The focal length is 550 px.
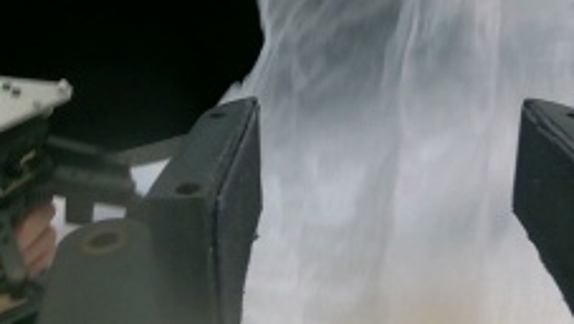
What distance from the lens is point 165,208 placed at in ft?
0.243

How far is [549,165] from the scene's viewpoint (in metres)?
0.087

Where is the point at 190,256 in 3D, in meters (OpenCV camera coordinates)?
(-0.012, 0.012, 0.076)

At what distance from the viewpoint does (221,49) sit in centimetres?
120.3

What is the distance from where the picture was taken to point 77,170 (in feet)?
1.195

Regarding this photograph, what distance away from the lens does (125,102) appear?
1162 mm

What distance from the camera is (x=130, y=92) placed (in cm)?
115.8

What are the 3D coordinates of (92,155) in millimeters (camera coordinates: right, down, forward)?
(-126, -5, 375)

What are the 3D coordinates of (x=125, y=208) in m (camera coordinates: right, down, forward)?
(-0.106, 0.030, 0.381)

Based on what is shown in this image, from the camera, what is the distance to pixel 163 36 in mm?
1129

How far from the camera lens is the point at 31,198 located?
0.349 m

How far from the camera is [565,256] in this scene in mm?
85
